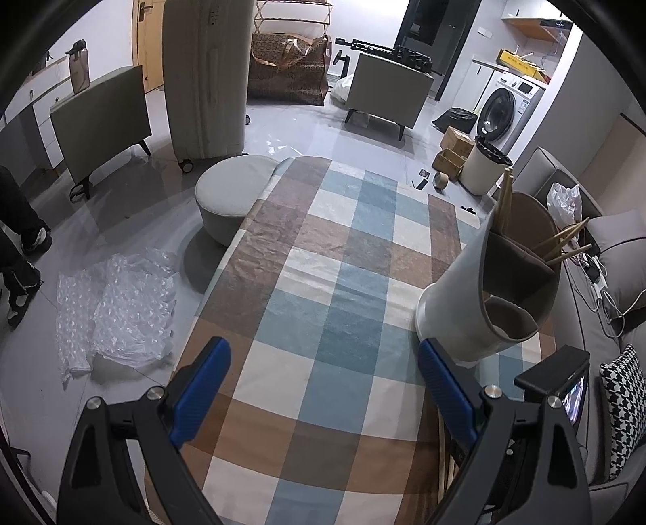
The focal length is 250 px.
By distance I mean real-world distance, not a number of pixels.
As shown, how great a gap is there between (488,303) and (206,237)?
0.727 m

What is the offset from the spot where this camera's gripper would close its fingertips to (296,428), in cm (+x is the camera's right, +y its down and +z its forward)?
(-2.4, 10.7, 6.8)

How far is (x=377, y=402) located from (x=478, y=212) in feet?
4.073

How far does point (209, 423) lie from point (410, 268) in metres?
0.303

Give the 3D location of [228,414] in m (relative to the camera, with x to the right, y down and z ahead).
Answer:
(-0.088, 0.129, 0.192)

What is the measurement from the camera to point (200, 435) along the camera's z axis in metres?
0.174

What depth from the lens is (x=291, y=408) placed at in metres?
0.209

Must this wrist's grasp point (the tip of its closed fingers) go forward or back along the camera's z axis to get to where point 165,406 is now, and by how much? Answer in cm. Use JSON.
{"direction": "back", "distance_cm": 6.9}

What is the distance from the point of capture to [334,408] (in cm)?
21.5

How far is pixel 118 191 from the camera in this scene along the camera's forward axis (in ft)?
2.436

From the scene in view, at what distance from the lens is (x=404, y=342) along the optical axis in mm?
266

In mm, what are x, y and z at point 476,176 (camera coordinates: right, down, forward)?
(845, -543, 1102)

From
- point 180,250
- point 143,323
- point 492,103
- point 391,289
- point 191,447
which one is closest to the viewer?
point 191,447

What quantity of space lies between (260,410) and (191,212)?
737mm

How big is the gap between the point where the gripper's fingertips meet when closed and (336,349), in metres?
0.126

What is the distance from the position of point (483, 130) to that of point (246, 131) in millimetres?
1603

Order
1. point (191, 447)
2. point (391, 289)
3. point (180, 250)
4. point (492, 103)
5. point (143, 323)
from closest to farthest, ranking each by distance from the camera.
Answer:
point (191, 447) → point (391, 289) → point (143, 323) → point (180, 250) → point (492, 103)

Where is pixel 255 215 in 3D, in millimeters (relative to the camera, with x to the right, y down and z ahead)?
(-91, -82, 322)

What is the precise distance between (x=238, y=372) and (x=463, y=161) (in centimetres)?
154.4

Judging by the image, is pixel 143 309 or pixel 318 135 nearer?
pixel 143 309

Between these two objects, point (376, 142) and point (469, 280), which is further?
point (376, 142)

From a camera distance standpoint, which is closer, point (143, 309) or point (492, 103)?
point (143, 309)

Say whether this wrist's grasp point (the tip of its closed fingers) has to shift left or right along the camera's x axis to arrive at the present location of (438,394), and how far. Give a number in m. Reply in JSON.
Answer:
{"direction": "right", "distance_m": 0.048}

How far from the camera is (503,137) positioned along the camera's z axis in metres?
1.095

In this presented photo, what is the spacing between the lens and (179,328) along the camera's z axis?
54.1 cm

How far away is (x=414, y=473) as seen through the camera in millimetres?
185

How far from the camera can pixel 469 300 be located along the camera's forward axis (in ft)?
0.600
